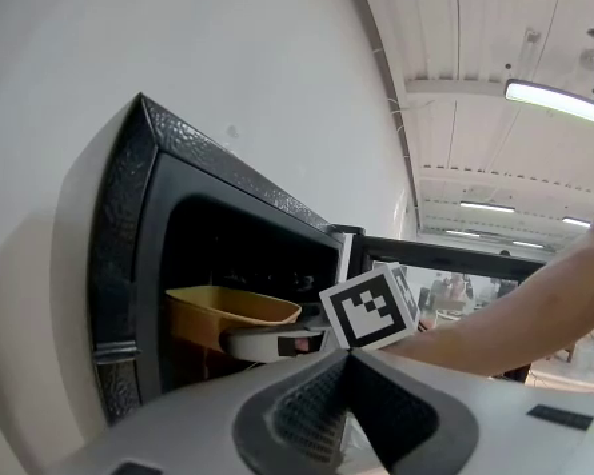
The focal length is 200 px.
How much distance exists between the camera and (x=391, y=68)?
4.471ft

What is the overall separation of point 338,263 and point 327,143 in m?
0.801

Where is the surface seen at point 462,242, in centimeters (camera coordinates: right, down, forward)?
(442.0, 6.1, 427.9)

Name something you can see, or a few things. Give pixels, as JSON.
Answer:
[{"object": "container", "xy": [227, 312]}]

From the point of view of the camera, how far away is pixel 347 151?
1181mm

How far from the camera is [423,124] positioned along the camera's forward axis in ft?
6.950

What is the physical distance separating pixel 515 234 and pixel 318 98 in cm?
595.6

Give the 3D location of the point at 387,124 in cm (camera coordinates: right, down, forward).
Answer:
(91.4, -123.9, 187.1)

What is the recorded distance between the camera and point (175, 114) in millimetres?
413

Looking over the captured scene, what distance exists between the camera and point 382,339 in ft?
0.462

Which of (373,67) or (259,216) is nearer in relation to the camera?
(259,216)

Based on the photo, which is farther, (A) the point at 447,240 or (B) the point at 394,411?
(A) the point at 447,240

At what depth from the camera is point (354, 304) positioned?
0.511 feet

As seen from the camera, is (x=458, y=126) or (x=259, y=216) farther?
(x=458, y=126)

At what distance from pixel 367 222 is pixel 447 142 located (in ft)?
6.577

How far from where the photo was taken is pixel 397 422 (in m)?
0.051

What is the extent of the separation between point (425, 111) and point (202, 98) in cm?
254.1

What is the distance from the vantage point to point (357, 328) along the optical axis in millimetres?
151
